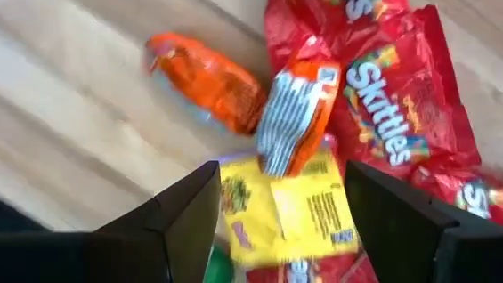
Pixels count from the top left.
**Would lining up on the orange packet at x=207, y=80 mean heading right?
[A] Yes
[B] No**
B

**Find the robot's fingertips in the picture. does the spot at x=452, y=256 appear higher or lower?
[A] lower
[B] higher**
A

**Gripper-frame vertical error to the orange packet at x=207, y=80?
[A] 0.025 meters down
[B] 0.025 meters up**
B

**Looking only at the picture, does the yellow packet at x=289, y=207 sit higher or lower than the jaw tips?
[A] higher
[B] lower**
B

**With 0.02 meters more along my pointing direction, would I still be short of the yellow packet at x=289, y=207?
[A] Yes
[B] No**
A

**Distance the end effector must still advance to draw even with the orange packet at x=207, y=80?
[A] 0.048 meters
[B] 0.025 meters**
A

